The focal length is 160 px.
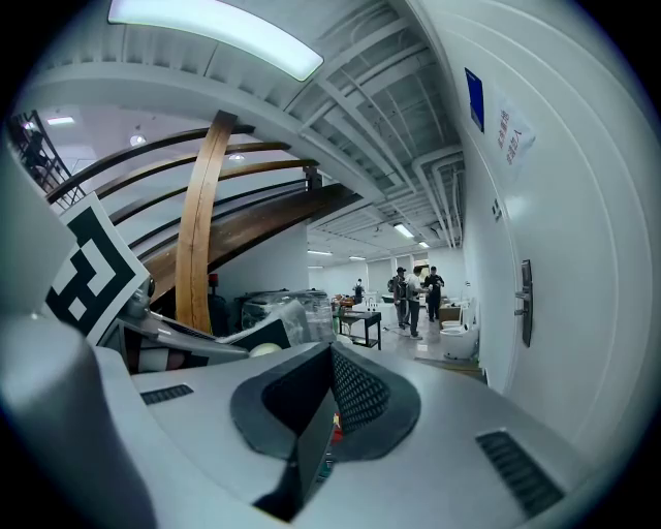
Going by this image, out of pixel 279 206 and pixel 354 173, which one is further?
pixel 354 173

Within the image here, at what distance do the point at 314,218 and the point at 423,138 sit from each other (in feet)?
6.87

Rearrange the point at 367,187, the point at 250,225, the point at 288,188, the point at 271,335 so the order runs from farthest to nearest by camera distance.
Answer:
the point at 288,188 → the point at 367,187 → the point at 250,225 → the point at 271,335

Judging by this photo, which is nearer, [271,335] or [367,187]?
[271,335]

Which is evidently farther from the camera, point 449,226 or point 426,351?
point 449,226

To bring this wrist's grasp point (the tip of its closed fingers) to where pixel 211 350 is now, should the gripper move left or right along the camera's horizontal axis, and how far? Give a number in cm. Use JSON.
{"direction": "left", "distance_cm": 8.6}

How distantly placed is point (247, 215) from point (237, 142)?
1.09 m

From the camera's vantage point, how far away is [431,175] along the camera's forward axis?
1.50m

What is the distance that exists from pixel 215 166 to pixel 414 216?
352.9cm

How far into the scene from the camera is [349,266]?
5261mm

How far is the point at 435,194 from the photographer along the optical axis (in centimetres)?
186.2

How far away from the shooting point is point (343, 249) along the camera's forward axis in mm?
4483

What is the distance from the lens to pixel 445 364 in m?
1.75

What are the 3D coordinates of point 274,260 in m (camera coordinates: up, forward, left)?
(0.071, 2.360, 0.910)

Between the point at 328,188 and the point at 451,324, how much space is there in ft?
10.35

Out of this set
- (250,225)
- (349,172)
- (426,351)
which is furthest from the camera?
(426,351)

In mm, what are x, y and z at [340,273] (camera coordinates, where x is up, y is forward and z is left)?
(-262, 5179, -269)

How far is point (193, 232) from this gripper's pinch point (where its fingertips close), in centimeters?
84.8

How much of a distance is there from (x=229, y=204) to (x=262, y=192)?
0.65 metres

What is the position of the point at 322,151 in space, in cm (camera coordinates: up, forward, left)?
(105.3, 125.1, 8.8)

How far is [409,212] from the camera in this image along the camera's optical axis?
2.95 metres

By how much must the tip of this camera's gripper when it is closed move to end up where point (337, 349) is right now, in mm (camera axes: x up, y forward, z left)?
(-1, -14, -10)

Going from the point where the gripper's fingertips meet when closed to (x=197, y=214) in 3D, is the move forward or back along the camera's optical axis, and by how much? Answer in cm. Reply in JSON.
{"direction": "forward", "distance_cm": 50.6}

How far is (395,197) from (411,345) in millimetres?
2722

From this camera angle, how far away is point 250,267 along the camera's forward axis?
2.05m

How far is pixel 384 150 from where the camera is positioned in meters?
1.18

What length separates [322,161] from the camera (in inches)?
54.55
